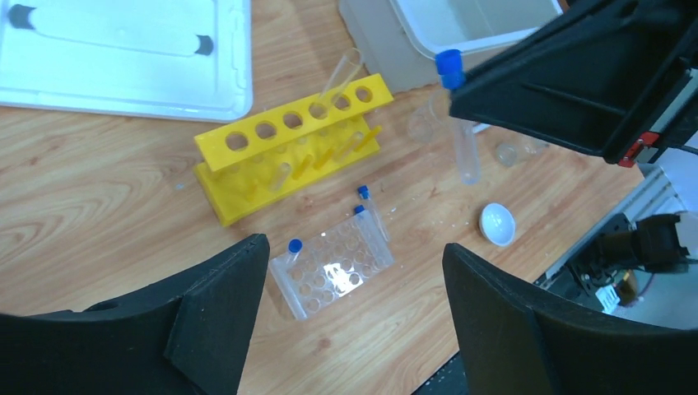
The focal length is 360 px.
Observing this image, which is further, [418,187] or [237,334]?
[418,187]

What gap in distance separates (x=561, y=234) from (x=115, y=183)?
66.4cm

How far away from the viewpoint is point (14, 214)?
0.340 m

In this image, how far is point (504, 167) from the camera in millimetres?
603

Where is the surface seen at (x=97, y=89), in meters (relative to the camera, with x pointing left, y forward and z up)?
(0.284, 0.388, 0.123)

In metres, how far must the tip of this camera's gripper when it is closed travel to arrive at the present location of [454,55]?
0.104

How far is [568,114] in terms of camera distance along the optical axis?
7.02 inches

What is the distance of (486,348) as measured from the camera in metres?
0.098

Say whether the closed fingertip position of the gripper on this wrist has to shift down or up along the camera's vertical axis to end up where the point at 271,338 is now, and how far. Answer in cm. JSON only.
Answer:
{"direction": "down", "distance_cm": 13.7}

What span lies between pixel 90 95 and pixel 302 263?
295mm

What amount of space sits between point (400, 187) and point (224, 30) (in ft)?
1.039

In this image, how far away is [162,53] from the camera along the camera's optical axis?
1.404 ft

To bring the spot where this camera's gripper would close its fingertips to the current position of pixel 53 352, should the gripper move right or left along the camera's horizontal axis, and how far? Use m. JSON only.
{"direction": "left", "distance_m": 0.041}

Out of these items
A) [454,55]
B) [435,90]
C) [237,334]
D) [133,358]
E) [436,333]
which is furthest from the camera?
[435,90]

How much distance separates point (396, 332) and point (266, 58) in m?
0.404

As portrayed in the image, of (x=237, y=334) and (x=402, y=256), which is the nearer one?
(x=237, y=334)

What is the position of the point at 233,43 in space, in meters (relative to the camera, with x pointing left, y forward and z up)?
(0.159, 0.459, 0.205)

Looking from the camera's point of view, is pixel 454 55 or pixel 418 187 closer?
pixel 454 55

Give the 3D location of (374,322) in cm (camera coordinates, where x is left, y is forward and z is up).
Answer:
(-2.5, 44.9, -15.4)

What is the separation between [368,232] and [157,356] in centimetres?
37.8

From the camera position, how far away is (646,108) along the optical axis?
0.511 feet

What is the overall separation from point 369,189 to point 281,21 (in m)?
0.272

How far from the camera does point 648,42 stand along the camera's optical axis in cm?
15.2

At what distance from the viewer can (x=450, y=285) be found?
0.135 m

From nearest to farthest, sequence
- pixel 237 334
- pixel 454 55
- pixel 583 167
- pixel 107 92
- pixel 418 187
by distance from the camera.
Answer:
pixel 237 334
pixel 454 55
pixel 107 92
pixel 418 187
pixel 583 167

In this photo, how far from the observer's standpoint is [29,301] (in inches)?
12.91

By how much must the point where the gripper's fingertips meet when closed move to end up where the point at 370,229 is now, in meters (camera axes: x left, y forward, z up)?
(-0.020, 0.294, -0.016)
